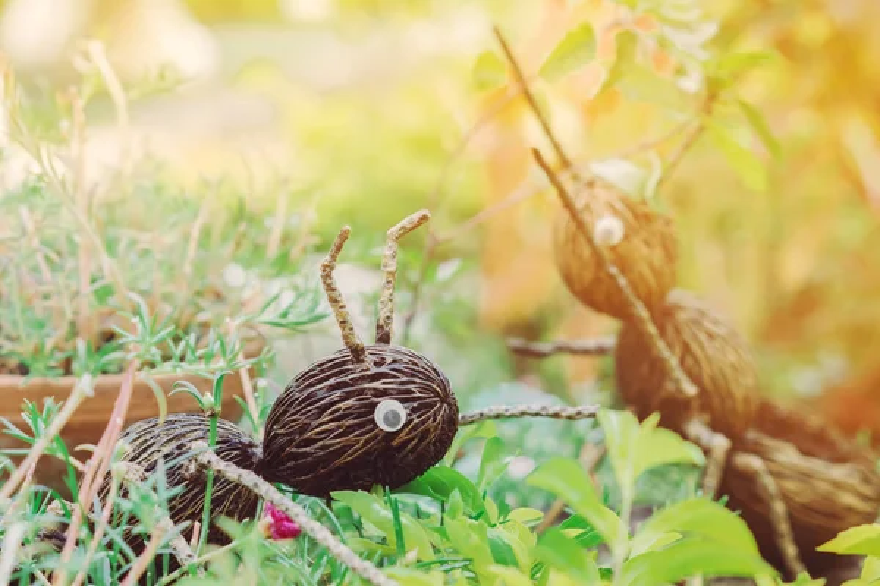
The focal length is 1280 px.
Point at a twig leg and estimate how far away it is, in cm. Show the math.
Position in the image: (528, 412)
Edge pixels: (459, 415), (597, 409)
Span in the image = √((597 - 459)² + (415 - 409)²) = 138 px
Actual span ≈ 6.0 cm
Distance = focal length × actual span / span in the image = 1280 × 6.0 / 138 = 55.7 cm
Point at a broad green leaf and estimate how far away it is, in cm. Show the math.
Position in the image: (694, 526)
Edge pixels: (640, 528), (747, 526)
Span in the image = √((747 - 640)² + (528 - 526)²) = 107 px
Actual span ≈ 3.8 cm
Distance = focal length × actual span / span in the image = 1280 × 3.8 / 107 = 45.5 cm
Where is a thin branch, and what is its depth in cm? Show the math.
Position in the image: (621, 283)
Edge pixels: (533, 148), (694, 394)
Span in the image = √((694 - 533)² + (394 - 148)²) = 294 px
Actual span ≈ 15.9 cm
Distance = focal length × actual span / span in the image = 1280 × 15.9 / 294 = 69.2 cm
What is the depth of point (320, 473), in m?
0.525
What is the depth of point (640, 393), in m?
0.734
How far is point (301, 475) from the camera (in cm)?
52.8
